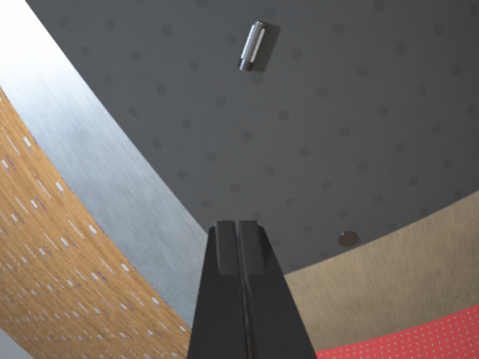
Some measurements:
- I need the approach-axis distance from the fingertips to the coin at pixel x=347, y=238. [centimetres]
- approx. 19 cm
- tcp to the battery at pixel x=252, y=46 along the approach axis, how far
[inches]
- approx. 10 in
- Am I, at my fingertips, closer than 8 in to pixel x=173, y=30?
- no
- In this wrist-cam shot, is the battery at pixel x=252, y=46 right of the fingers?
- yes
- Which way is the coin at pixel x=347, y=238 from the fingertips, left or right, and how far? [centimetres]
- 17 cm right
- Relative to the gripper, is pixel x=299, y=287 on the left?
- no
